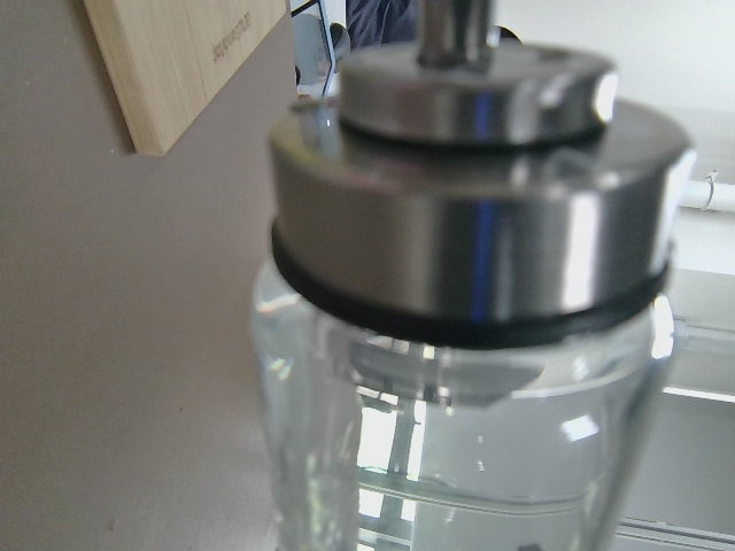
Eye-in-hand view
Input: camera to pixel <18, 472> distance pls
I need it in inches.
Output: It's about 9.7 in away.
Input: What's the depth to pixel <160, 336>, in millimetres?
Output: Close to 360 mm.
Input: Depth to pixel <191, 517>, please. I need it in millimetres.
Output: Pixel <191, 517> sits about 452 mm away.
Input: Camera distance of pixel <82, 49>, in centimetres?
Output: About 25.2 cm.
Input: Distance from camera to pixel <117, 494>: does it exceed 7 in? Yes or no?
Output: yes
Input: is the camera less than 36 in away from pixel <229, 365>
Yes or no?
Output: yes
